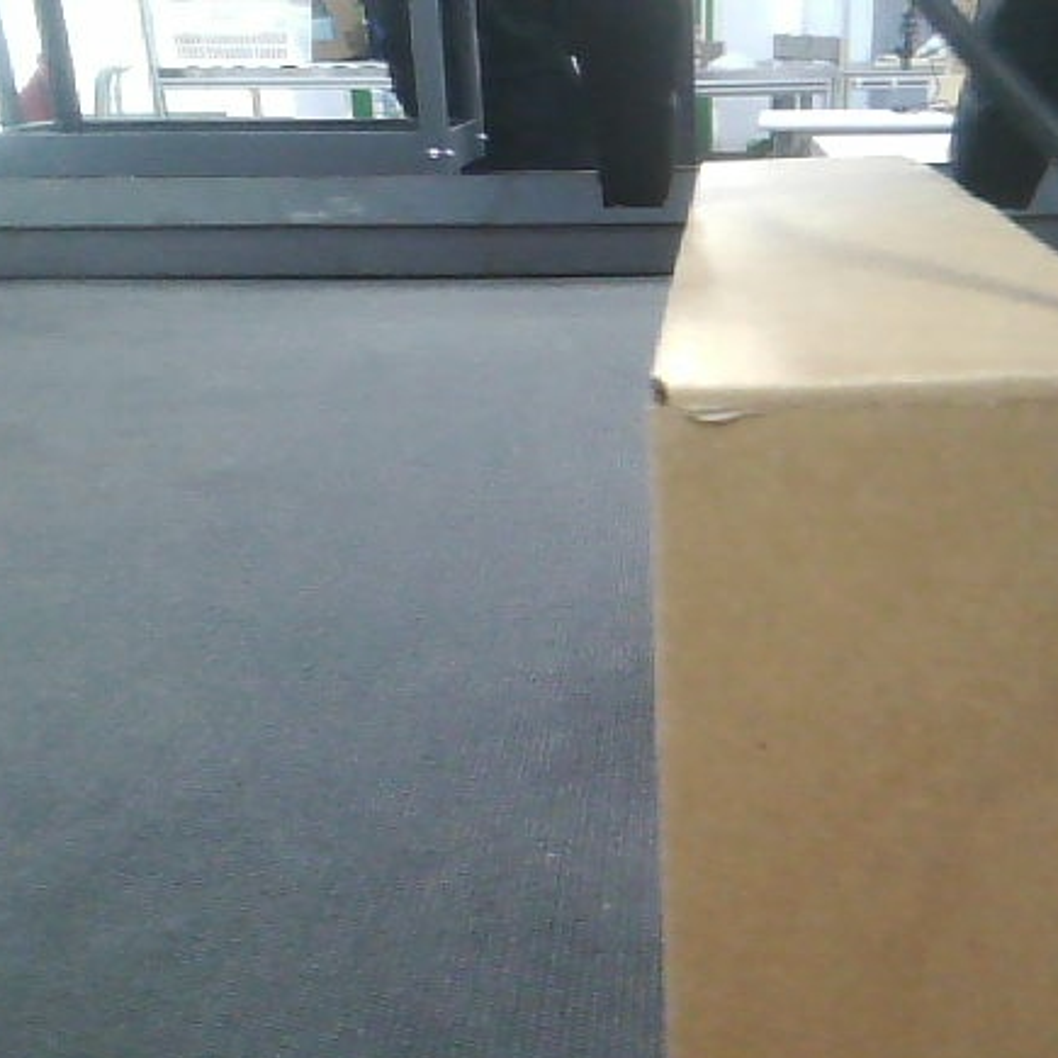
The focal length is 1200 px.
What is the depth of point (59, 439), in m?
0.64
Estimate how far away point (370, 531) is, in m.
0.51
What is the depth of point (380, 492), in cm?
55.5
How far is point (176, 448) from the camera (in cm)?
62.0
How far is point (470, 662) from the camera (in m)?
0.40
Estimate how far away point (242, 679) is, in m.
0.39
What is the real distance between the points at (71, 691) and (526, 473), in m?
0.24
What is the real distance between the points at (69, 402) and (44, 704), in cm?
37.8
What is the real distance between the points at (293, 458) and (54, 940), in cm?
35.6
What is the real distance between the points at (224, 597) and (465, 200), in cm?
58.8
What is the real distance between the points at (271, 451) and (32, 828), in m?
0.32
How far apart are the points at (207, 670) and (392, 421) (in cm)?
28.7
